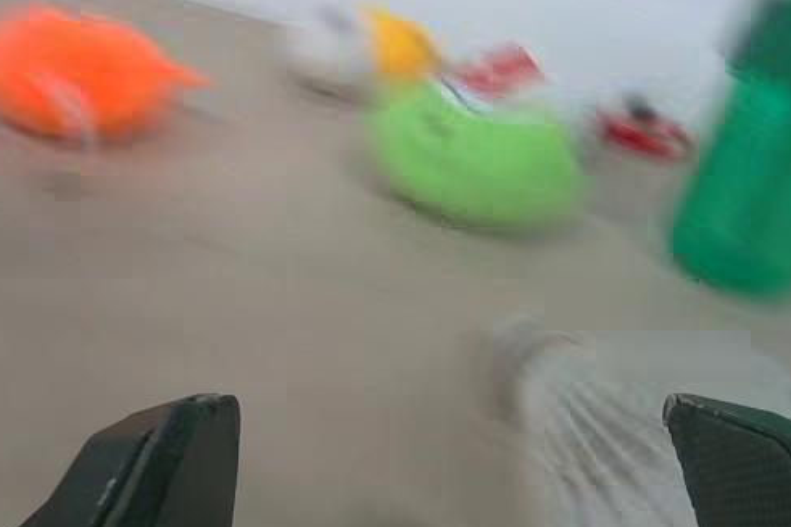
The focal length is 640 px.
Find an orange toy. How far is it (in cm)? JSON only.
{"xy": [62, 74], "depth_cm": 28.0}
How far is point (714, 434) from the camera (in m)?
0.088
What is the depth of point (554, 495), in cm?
15.8
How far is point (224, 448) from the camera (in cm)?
9.1
